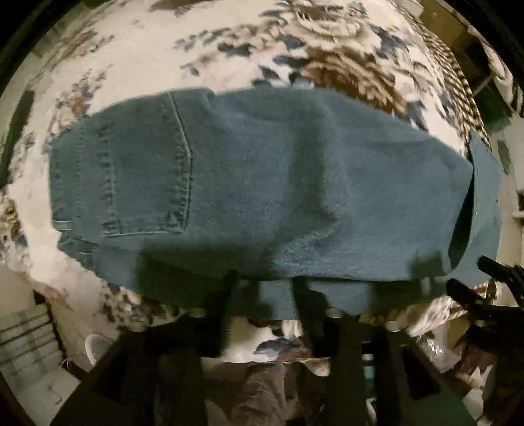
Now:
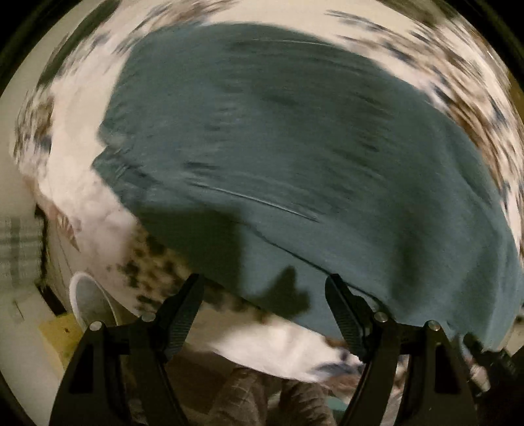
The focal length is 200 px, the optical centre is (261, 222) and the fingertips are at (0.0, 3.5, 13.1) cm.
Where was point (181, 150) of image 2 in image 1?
[96, 218]
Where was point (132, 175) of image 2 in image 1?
[80, 246]
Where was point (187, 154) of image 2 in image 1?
[100, 220]
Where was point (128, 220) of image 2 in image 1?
[92, 276]
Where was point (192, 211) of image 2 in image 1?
[119, 255]
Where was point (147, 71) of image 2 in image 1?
[63, 170]
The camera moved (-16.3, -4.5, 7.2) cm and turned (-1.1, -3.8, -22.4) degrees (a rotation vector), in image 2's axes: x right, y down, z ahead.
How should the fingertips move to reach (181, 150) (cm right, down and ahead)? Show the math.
In image 1: (96, 218)
Lens distortion: too large to triangulate
Depth ≈ 14.8 cm
Right of the camera ≈ -6.6 cm
Down from the camera ≈ -6.0 cm
From the fingertips = (right, down, depth) − fingertips = (-6.6, -6.0, 14.8) − (0.0, 3.5, 13.1) = (-6.6, -9.5, 1.7) cm
If I closed now, would that point be between the fingertips? no
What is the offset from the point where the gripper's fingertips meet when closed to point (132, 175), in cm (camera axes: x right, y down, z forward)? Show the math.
In image 1: (80, 246)
Lens distortion: too large to triangulate
Depth ≈ 15.3 cm
Right of the camera ≈ -11.9 cm
Down from the camera ≈ -4.4 cm
From the fingertips = (right, down, depth) − fingertips = (-11.9, -4.4, 15.3) − (0.0, 3.5, 13.1) = (-11.9, -7.9, 2.2) cm
If I closed now, would that point be between the fingertips? no
